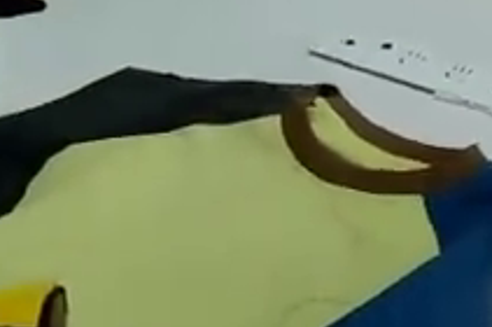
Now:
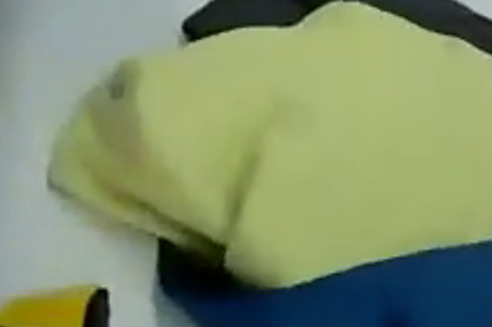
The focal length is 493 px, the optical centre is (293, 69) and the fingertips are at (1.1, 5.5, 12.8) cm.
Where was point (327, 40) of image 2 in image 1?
[52, 205]
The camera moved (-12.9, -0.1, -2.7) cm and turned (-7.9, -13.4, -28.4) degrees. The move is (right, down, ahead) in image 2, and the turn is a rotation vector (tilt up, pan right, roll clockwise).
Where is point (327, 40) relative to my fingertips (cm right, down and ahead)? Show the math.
Match in image 1: (52, 205)
Lens distortion: too large to triangulate
Estimated depth ≈ 31.7 cm
Right of the camera = (x - centre x) * depth / focal length = (327 - 293) * 31.7 / 493 = 2.2 cm
Down from the camera = (y - centre y) * depth / focal length = (40 - 69) * 31.7 / 493 = -1.9 cm
From the fingertips = (right, down, depth) - fingertips = (2.2, -1.9, 31.7) - (1.1, 5.5, 12.8) = (1.1, -7.4, 18.9) cm
If I closed now, would that point be between the fingertips? no
